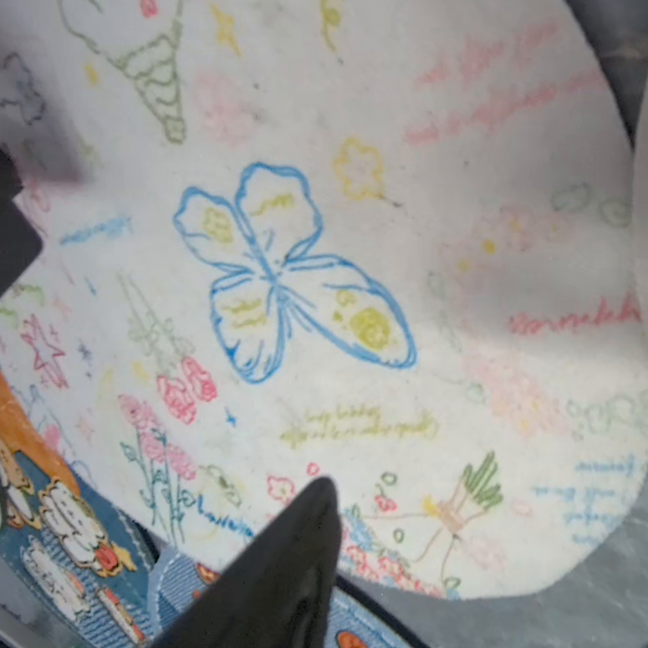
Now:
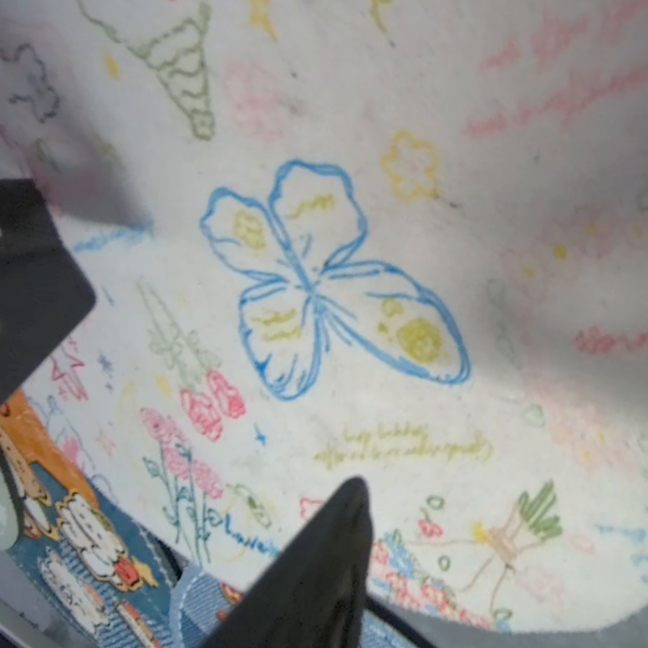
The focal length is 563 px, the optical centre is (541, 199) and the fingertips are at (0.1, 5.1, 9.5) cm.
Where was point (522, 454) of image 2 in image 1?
[465, 429]
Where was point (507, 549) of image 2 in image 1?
[455, 520]
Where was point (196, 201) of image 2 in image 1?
[170, 198]
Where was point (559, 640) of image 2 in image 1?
[504, 604]
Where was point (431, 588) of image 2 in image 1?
[388, 559]
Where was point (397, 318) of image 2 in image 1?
[350, 307]
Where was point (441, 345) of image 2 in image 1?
[389, 332]
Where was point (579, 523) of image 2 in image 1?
[517, 488]
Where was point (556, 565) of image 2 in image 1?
[498, 532]
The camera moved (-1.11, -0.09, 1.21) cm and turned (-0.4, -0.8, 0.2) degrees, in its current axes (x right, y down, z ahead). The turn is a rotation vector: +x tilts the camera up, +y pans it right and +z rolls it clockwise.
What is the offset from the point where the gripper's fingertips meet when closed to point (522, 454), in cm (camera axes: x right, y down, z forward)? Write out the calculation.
In image 1: (465, 429)
Lens distortion: small
Without the rotation = (465, 429) rotated by (0.4, 0.8, -0.2) degrees = (474, 424)
Shift in x = 474 − 522 = -48 px
Pixels from centre = 474 − 541 = -67 px
Depth = (focal length × move right − pixels from centre × move ahead) ÷ shift = (563 × (-1.11) − (-67) × 1.21) ÷ (-48) = (-624.93 − (-81.07)) ÷ (-48) = -543.86 ÷ (-48) = 11.3 cm
Right of the camera ≈ -0.4 cm
Down from the camera ≈ 4.8 cm
From the fingertips = (right, down, depth) − fingertips = (-0.4, 4.8, 11.3) − (0.1, 5.1, 9.5) = (-0.5, -0.3, 1.8) cm
If I closed now, would that point be between the fingertips? no
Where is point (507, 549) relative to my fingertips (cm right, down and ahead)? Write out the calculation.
In image 1: (455, 520)
Lens distortion: small
Without the rotation = (455, 520) rotated by (0.4, 0.8, -0.2) degrees = (464, 514)
Shift in x = 464 − 507 = -43 px
Pixels from centre = 464 − 541 = -77 px
Depth = (focal length × move right − pixels from centre × move ahead) ÷ shift = (563 × (-1.11) − (-77) × 1.21) ÷ (-43) = (-624.93 − (-93.17)) ÷ (-43) = -531.76 ÷ (-43) = 12.4 cm
Right of the camera ≈ -0.7 cm
Down from the camera ≈ 7.2 cm
From the fingertips = (right, down, depth) − fingertips = (-0.7, 7.2, 12.4) − (0.1, 5.1, 9.5) = (-0.8, 2.1, 2.9) cm
If I closed now, would that point be between the fingertips? no
